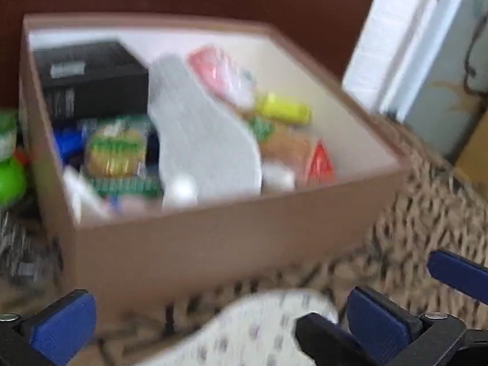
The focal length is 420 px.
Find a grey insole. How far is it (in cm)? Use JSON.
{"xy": [200, 129], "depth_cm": 33.8}
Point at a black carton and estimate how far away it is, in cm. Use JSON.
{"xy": [87, 79], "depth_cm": 32.5}
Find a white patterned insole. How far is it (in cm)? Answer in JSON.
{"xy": [234, 351], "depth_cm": 29.4}
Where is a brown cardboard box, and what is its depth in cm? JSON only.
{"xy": [206, 243], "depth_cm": 26.7}
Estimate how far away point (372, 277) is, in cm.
39.4
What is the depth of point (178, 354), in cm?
28.1
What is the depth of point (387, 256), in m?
0.428
